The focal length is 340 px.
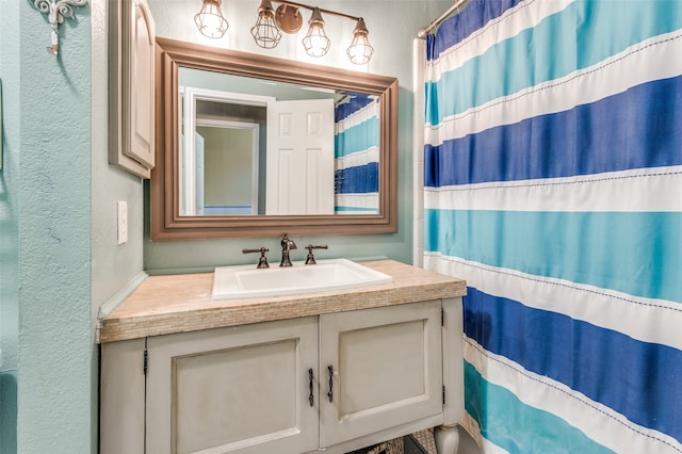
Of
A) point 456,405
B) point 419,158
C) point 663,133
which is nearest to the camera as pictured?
point 663,133

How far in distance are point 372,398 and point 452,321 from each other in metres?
0.38

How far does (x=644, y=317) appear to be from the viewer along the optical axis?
0.86 metres

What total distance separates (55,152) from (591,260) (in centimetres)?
137

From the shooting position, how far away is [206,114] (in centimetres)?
143

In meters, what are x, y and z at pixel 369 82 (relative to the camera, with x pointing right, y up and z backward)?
(0.14, 0.72, -1.69)

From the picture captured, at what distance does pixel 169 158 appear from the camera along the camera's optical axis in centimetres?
136

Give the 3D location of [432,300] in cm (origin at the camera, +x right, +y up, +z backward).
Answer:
(31, -25, -116)

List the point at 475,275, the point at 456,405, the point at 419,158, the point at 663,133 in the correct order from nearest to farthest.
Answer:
the point at 663,133, the point at 456,405, the point at 475,275, the point at 419,158

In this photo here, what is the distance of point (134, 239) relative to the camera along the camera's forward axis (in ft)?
3.85

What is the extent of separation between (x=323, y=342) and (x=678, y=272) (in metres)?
0.91

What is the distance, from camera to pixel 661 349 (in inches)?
32.8

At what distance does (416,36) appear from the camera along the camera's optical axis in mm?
1805

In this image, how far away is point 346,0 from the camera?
1.67 meters

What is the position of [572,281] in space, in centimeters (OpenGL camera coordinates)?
(72, -17, -105)

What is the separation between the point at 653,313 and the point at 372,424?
830 millimetres

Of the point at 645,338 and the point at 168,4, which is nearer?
the point at 645,338

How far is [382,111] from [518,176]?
0.77 metres

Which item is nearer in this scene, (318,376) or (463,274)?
(318,376)

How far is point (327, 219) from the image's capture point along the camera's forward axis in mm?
1626

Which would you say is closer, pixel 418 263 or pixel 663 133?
pixel 663 133

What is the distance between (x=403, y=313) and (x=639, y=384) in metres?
0.62

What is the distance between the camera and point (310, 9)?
1560 mm
